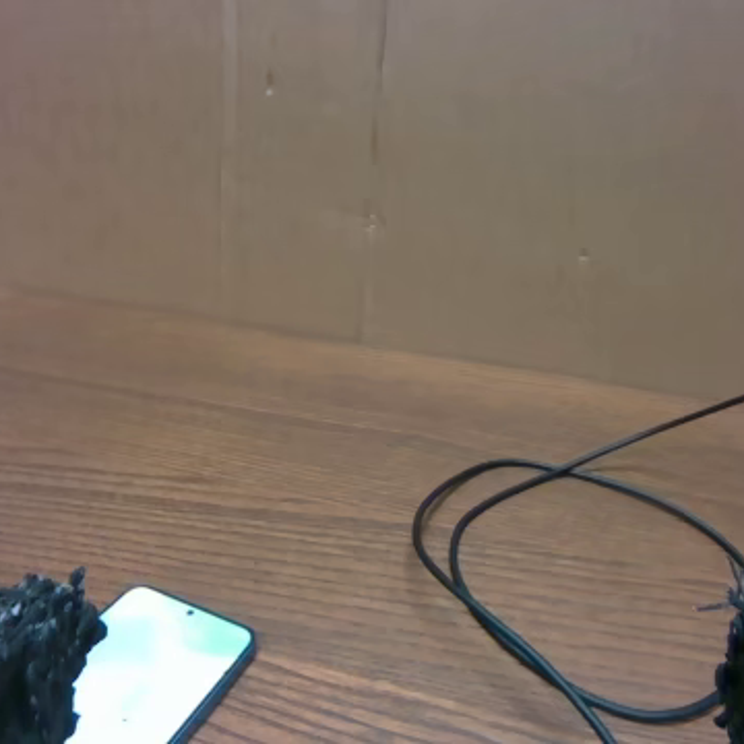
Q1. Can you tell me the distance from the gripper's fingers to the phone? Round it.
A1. Estimated at 10 inches.

